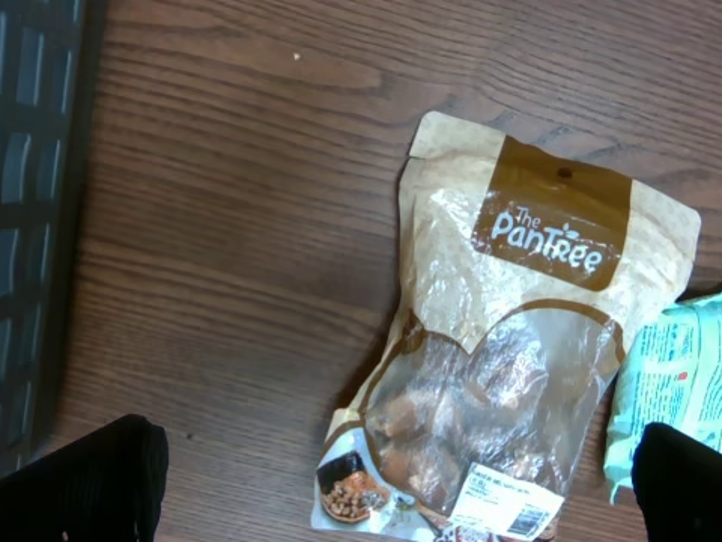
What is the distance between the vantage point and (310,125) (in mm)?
254

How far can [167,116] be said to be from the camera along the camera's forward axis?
255mm

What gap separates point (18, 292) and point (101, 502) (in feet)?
0.531

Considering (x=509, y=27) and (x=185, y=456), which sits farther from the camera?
(x=185, y=456)

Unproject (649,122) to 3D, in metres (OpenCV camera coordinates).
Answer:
(0.154, -0.079, 0.250)

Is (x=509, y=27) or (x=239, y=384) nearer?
(x=509, y=27)

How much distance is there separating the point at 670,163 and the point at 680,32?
6.7cm

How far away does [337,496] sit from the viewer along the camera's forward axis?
25.5 centimetres

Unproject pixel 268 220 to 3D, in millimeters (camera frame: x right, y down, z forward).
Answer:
(-48, -27, 262)

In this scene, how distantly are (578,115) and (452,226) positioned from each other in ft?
0.313

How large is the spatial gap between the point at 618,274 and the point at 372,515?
178 millimetres

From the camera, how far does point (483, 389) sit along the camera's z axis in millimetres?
238

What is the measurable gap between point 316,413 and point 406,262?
10.3 cm

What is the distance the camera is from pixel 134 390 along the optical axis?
0.278m

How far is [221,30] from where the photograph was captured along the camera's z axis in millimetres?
249

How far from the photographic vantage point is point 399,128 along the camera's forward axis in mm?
253

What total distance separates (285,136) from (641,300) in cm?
19.5

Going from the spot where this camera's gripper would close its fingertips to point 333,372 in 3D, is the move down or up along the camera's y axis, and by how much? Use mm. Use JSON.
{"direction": "down", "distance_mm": 23}

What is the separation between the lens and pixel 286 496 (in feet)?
0.939

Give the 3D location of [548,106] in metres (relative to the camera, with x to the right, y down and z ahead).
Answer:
(0.099, -0.087, 0.250)

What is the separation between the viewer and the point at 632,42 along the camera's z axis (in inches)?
9.63

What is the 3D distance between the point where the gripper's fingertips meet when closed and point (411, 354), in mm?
147

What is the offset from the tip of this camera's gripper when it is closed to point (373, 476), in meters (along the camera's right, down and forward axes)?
(0.001, 0.073, 0.160)

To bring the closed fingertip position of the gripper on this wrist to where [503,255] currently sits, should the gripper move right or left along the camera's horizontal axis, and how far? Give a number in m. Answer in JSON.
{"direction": "right", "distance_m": 0.063}

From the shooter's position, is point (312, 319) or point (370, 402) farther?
point (312, 319)
